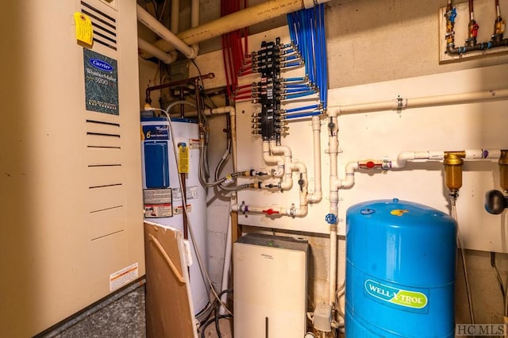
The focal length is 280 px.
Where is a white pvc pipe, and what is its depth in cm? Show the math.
Pixel: (332, 203)
Edge pixels: (332, 305), (334, 109)
Span in the image = sqrt((334 - 332)^2 + (305 - 109)^2) = 196 px
True span ≈ 110.2 cm
Distance = focal length * true span / span in the image = 280 * 110.2 / 196 = 157.4 cm
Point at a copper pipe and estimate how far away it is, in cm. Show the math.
Pixel: (175, 84)
Edge pixels: (145, 94), (214, 74)
Span in the image = sqrt((214 - 145)^2 + (94 - 74)^2) = 72 px
True span ≈ 48.2 cm
Distance = focal length * true span / span in the image = 280 * 48.2 / 72 = 187.4 cm
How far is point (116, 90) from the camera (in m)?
1.010
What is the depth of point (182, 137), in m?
1.703
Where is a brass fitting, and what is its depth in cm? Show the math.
Pixel: (453, 170)
Edge pixels: (452, 193), (454, 151)
Span in the image = sqrt((454 - 452)^2 + (193 - 151)^2) = 42 px
True span ≈ 18.6 cm
Distance = focal length * true span / span in the image = 280 * 18.6 / 42 = 124.0 cm
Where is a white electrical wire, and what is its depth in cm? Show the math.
Pixel: (189, 224)
Edge pixels: (162, 109), (230, 314)
Span in the image = sqrt((230 - 162)^2 + (314 - 109)^2) = 216 px
True span ≈ 145.9 cm
Distance = focal length * true span / span in the image = 280 * 145.9 / 216 = 189.1 cm
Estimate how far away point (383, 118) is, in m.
1.469
